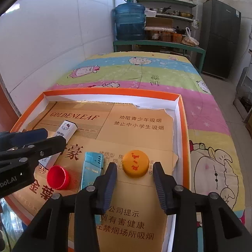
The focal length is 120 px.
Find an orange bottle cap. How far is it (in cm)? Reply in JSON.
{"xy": [135, 160], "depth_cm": 12.6}
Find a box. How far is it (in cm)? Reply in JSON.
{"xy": [67, 128], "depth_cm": 15.3}
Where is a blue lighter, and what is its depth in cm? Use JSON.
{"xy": [93, 166], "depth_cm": 12.2}
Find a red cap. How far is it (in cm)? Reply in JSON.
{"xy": [57, 177], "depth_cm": 11.9}
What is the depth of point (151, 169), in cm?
13.2
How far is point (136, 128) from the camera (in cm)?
17.1
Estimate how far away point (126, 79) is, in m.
0.281
